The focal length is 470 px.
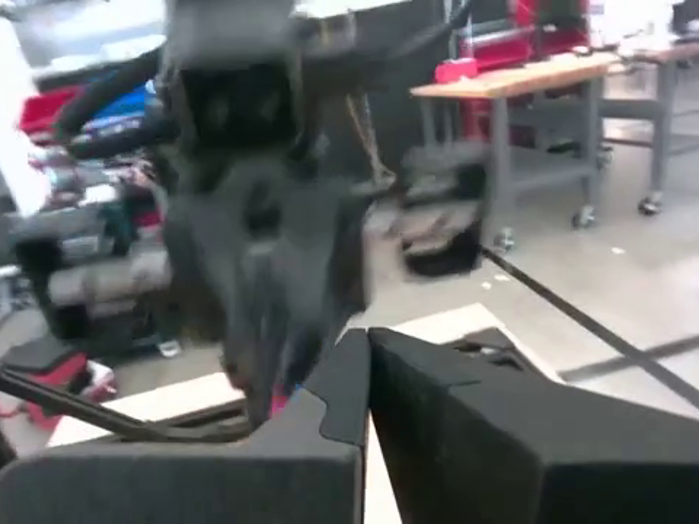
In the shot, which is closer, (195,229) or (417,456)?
(417,456)

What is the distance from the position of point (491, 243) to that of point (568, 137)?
39.72 inches

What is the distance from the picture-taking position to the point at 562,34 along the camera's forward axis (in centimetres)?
381.6

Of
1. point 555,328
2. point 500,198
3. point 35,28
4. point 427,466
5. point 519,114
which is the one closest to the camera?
point 427,466

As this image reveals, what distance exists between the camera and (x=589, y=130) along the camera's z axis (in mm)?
3112

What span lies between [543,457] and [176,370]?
8.688ft

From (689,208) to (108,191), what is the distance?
3.496 metres

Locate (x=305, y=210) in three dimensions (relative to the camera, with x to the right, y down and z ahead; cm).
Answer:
(-1.6, -1.9, 17.0)

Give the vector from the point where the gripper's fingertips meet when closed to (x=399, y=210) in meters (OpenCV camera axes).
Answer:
(0.018, -0.041, 0.096)

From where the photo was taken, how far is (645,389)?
1777 mm

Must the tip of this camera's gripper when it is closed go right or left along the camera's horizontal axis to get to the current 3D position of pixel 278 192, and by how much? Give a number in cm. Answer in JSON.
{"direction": "left", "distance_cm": 3.1}

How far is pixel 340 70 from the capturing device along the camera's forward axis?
0.595ft

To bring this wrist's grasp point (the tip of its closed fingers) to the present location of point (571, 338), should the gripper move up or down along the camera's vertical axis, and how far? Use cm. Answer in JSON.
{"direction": "down", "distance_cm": 31.9}

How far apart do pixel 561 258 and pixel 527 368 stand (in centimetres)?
239.1

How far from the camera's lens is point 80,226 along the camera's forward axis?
16.8cm

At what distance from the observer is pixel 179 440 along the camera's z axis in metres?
0.634

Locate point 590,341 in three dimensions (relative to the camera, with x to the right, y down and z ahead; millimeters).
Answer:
(1040, 345, 2094)

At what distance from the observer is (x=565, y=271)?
2.702 m

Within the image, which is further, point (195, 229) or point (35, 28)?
point (35, 28)

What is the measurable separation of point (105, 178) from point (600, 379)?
2.458m

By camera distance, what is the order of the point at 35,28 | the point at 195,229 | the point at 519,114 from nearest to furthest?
the point at 195,229 → the point at 519,114 → the point at 35,28

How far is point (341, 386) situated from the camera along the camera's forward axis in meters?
0.074

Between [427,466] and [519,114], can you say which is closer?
[427,466]

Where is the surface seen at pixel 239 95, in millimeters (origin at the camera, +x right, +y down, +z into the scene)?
(-41, -62, 173)

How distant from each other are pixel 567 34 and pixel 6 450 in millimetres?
4390

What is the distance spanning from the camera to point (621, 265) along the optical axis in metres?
2.641

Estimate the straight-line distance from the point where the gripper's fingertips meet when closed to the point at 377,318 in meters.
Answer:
2.504
